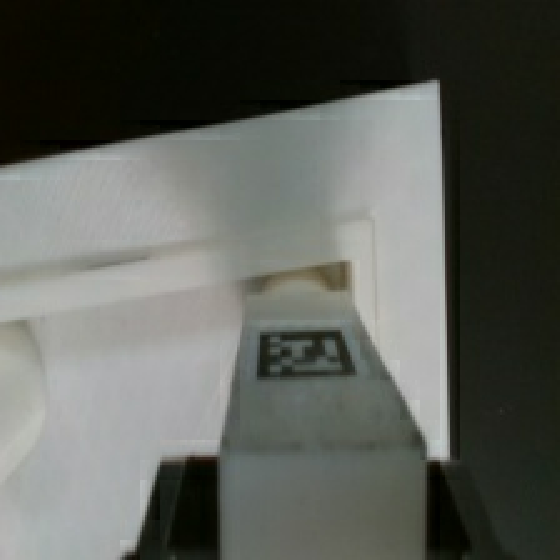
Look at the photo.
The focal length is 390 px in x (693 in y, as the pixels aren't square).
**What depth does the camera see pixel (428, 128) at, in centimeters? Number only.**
11.8

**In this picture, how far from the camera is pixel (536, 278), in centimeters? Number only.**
14.7

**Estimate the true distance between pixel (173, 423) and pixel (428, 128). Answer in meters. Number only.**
0.111

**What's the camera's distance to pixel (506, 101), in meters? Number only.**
0.141

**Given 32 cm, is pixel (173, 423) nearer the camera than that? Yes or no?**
yes

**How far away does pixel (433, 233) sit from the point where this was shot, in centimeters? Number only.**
12.1

